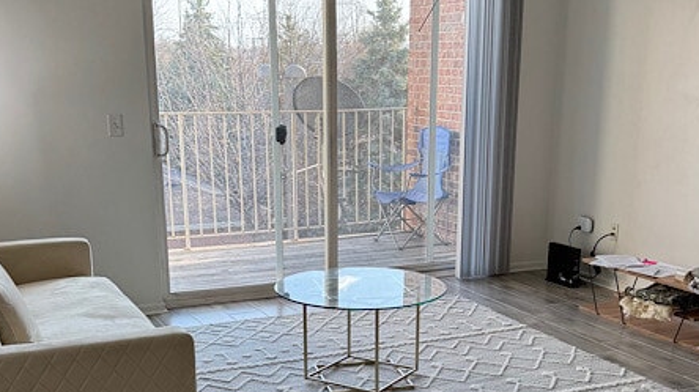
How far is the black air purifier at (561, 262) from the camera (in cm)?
598.0
